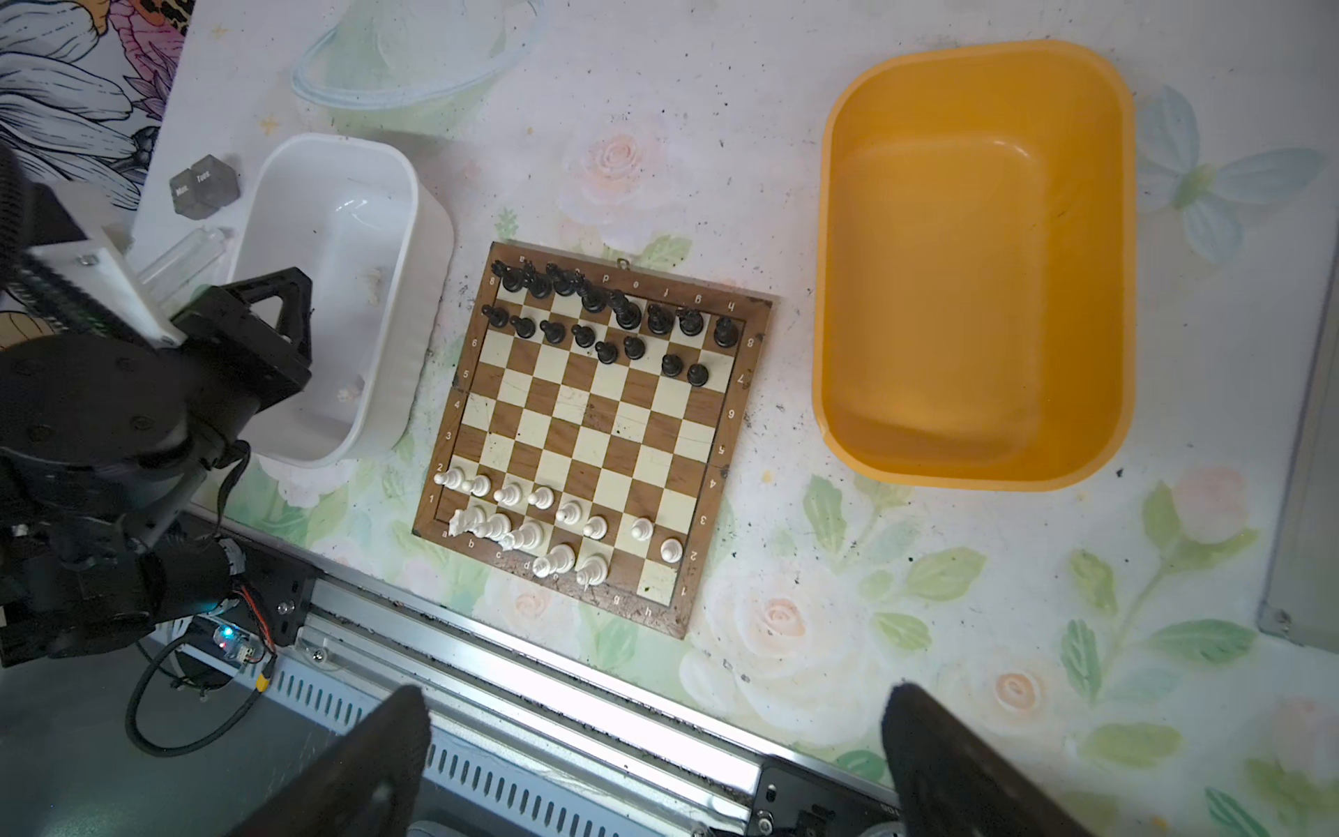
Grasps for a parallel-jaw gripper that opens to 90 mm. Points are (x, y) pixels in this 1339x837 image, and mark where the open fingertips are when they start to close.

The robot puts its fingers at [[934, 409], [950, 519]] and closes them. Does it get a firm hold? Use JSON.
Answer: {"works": true}

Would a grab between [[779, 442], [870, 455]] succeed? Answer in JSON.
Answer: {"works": false, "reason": "finger_hits_object"}

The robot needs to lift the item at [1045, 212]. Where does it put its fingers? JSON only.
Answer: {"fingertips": [[792, 323], [882, 329]]}

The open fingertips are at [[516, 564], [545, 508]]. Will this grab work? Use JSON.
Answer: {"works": true}

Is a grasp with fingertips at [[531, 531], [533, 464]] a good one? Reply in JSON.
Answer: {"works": false, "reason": "finger_hits_object"}

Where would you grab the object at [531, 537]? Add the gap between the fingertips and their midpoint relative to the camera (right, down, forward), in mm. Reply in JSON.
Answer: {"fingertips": [[518, 564], [537, 506]], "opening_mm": 43, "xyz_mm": [-98, 66, 359]}

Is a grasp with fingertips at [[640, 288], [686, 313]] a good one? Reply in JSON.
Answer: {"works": false, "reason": "slips"}

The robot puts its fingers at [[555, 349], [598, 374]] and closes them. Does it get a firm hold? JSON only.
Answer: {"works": false, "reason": "misses"}

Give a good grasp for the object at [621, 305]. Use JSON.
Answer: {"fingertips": [[605, 302], [651, 322]]}

